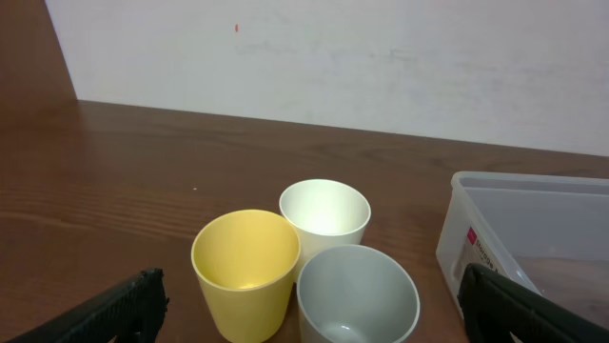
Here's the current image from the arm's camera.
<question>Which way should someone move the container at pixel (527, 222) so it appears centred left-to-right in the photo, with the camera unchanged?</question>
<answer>Left.</answer>
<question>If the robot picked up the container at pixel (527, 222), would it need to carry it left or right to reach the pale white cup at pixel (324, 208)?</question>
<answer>Left.</answer>
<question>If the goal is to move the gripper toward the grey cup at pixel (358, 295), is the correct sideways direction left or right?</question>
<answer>Right.</answer>
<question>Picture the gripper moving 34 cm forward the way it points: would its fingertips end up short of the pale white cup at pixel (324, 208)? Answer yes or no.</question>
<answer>No.</answer>
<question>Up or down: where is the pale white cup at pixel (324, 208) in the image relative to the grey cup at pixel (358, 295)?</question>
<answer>Up.</answer>
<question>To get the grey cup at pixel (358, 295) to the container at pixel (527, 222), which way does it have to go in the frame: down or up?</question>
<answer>Up.</answer>
